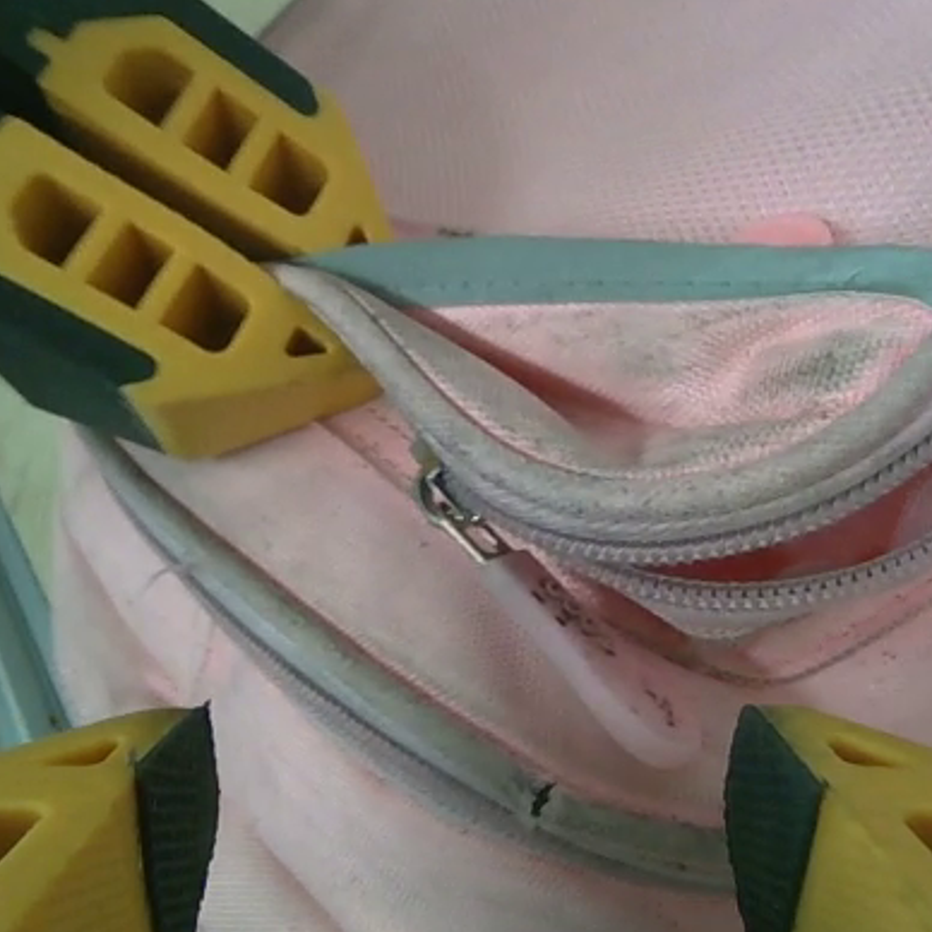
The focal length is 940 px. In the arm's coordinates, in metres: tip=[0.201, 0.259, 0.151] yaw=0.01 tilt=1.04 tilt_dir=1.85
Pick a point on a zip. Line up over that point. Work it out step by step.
Zip: at (786, 529)
Where the gripper would land: (586, 807)
Offset right in the picture: about 0.032 m
Offset up in the picture: about 0.023 m
Picture right, in the arm's axes = (cos(yaw), sin(yaw)) = (cos(0.01), sin(0.01)) = (1.000, 0.010)
Picture up, in the arm's axes = (-sin(yaw), cos(yaw)) = (-0.010, 1.000)
Move = offset right * picture right + offset up * picture up = 0.032 * (1.000, 0.010) + 0.023 * (-0.010, 1.000) = (0.032, 0.023) m
Goal = tip + move = (0.201, 0.259) + (0.032, 0.023) = (0.233, 0.282) m
Length of the move = sqrt(0.032^2 + 0.023^2) = 0.039 m
Lined up before moving (within 0.02 m)? 0.039 >= 0.02, so no
